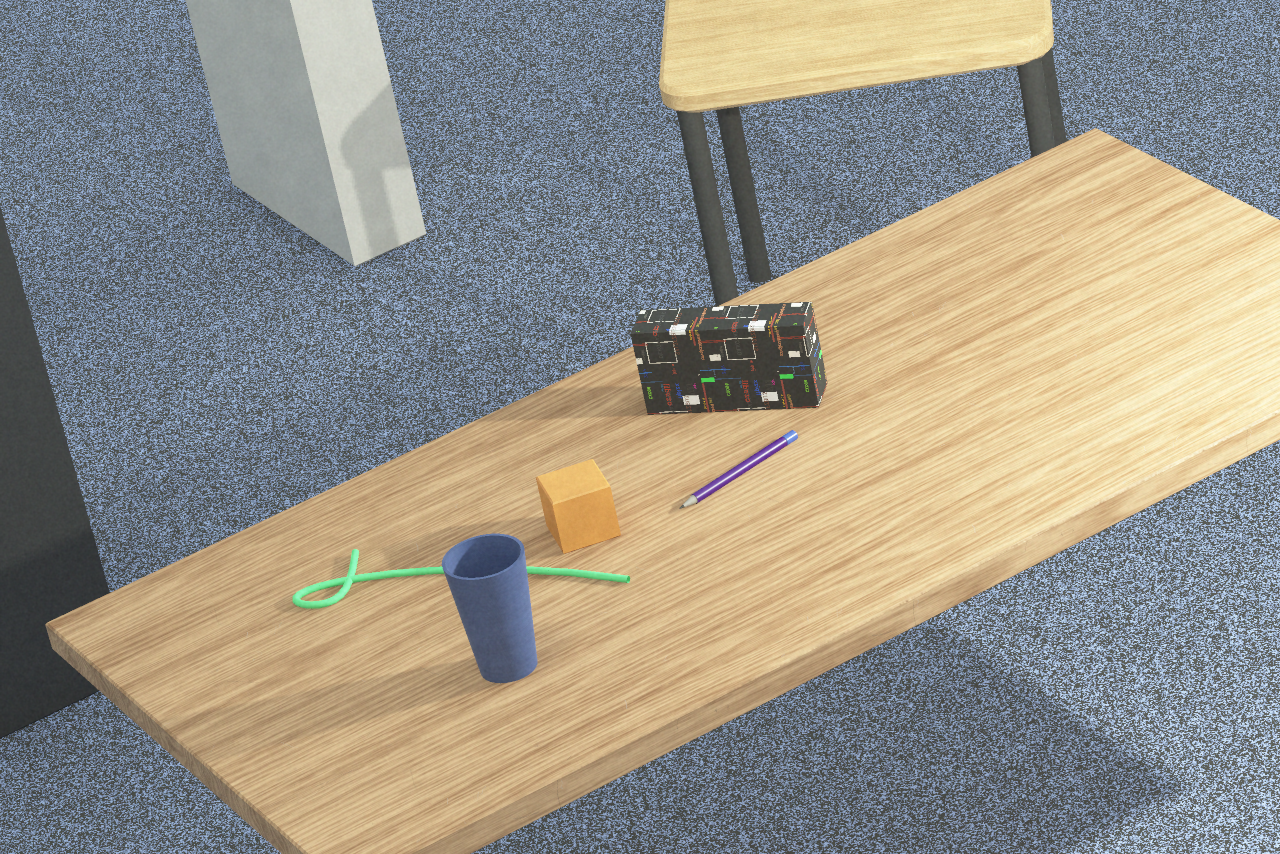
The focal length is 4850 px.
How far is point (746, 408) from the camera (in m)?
4.38
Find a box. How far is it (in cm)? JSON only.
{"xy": [729, 358], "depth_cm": 435.5}
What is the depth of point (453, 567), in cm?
405.2
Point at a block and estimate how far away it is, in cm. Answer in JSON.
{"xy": [578, 506], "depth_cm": 420.8}
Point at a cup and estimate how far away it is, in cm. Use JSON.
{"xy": [494, 604], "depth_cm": 401.8}
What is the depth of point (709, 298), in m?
5.90
